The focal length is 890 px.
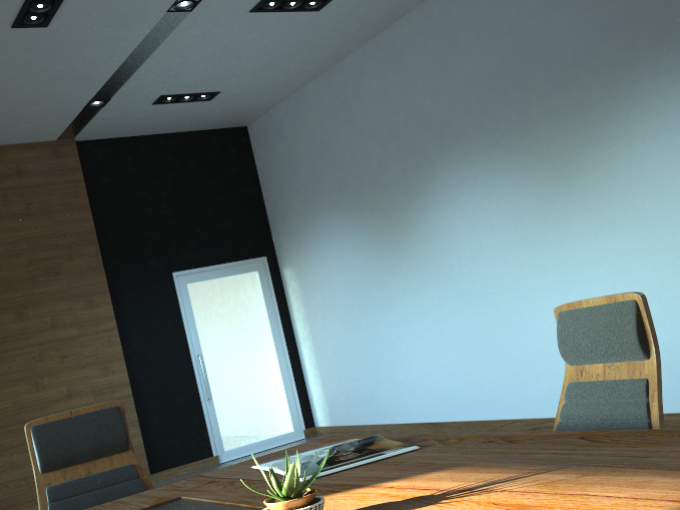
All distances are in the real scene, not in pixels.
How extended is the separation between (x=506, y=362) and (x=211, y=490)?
203 inches

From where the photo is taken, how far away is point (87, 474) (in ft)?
10.9

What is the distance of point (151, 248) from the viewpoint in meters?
9.58

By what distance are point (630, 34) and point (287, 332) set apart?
5.37 meters

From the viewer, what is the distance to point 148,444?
9.13m

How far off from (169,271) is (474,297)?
357 centimetres

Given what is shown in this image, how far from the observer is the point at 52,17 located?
20.1 feet

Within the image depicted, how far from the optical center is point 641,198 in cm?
628

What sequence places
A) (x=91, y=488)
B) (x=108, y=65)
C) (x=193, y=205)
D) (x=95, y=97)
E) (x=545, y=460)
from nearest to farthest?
(x=545, y=460) → (x=91, y=488) → (x=108, y=65) → (x=95, y=97) → (x=193, y=205)

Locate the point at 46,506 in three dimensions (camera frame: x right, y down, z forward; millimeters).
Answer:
(-1098, 939, 3197)

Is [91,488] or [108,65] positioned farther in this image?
[108,65]

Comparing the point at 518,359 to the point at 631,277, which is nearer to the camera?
the point at 631,277

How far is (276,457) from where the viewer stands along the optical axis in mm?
3168

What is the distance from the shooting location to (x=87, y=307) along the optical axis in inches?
353

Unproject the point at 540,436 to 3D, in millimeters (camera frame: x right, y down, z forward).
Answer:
(551, 500, 2454)

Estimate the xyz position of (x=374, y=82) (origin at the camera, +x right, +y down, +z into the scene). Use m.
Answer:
(0.31, -1.60, 8.48)

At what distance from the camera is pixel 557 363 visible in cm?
709

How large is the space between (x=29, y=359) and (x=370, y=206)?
12.1 ft

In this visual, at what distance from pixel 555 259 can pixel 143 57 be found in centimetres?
370

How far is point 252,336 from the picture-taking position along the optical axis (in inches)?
397

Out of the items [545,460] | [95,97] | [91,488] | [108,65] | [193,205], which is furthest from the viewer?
[193,205]

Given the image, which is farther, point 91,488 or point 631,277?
point 631,277

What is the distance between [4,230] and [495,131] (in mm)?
4817
